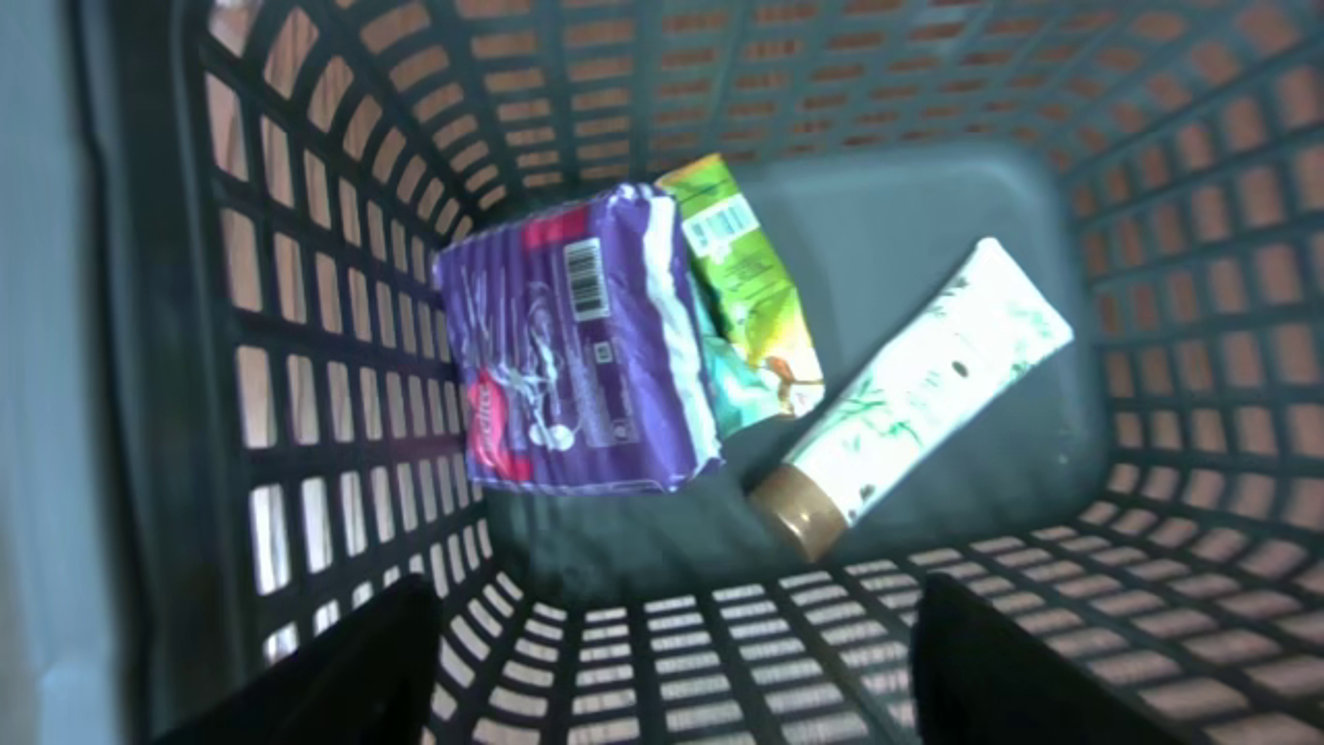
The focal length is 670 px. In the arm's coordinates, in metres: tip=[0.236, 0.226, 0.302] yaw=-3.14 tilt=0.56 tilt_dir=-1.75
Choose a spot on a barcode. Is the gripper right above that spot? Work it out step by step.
Barcode: pixel (586, 278)
Where the gripper would land: (610, 495)
Gap right in the picture ≈ -0.012 m
Gap up in the picture ≈ 0.092 m
Picture right, in the arm's axes = (cos(yaw), sin(yaw)) = (cos(-3.14), sin(-3.14)) = (-1.000, -0.002)
Picture up, in the arm's axes = (-sin(yaw), cos(yaw)) = (0.002, -1.000)
Move = gap right · picture right + gap up · picture up = -0.012 · (-1.000, -0.002) + 0.092 · (0.002, -1.000) = (0.012, -0.092) m
Target = tip + move = (0.236, 0.226) + (0.012, -0.092) = (0.248, 0.134) m
Distance to move = √(0.012² + (-0.092)²) = 0.093 m
Lined up (within 0.02 m)? 0.093 ≥ 0.02, so no
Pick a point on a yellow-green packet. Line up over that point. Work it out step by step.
Yellow-green packet: pixel (737, 265)
Where the gripper would land: (610, 495)
Gap right in the picture ≈ 0.061 m
Gap up in the picture ≈ 0.111 m
Picture right, in the arm's axes = (cos(yaw), sin(yaw)) = (cos(-3.14), sin(-3.14)) = (-1.000, -0.002)
Picture up, in the arm's axes = (-sin(yaw), cos(yaw)) = (0.002, -1.000)
Move = gap right · picture right + gap up · picture up = 0.061 · (-1.000, -0.002) + 0.111 · (0.002, -1.000) = (-0.061, -0.111) m
Target = tip + move = (0.236, 0.226) + (-0.061, -0.111) = (0.175, 0.115) m
Distance to move = √((-0.061)² + (-0.111)²) = 0.127 m
Lined up before the move (within 0.02 m)? 0.127 ≥ 0.02, so no
